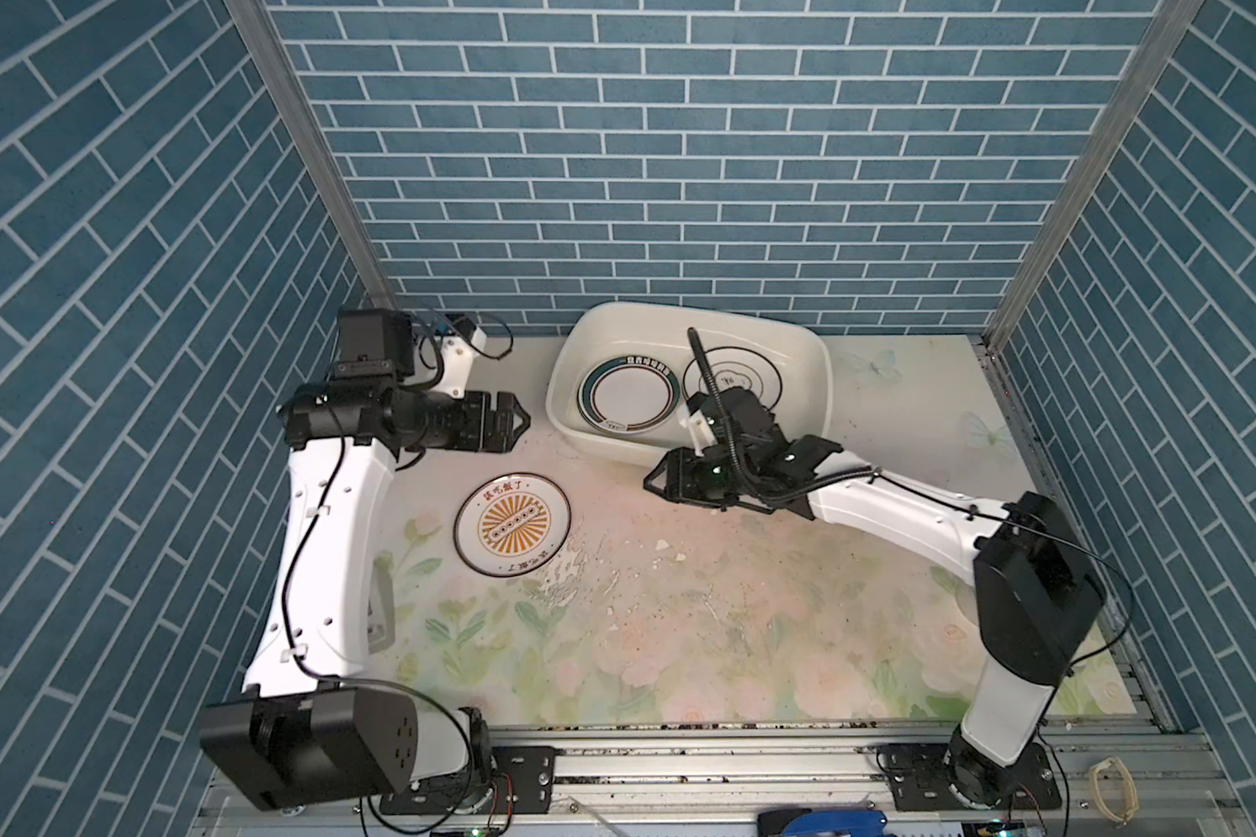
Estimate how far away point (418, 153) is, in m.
0.969
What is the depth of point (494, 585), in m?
0.910
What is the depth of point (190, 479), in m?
0.713
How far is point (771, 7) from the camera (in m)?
0.812
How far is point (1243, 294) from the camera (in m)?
0.723
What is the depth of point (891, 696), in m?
0.819
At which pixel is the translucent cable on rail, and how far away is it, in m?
(617, 836), 0.715 m
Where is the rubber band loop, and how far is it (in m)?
(1103, 762), 0.745 m
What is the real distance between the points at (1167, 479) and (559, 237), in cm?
98.9
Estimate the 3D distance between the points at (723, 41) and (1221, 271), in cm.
69.1
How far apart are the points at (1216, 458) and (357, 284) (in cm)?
131.4
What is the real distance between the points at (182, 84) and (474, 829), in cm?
92.8
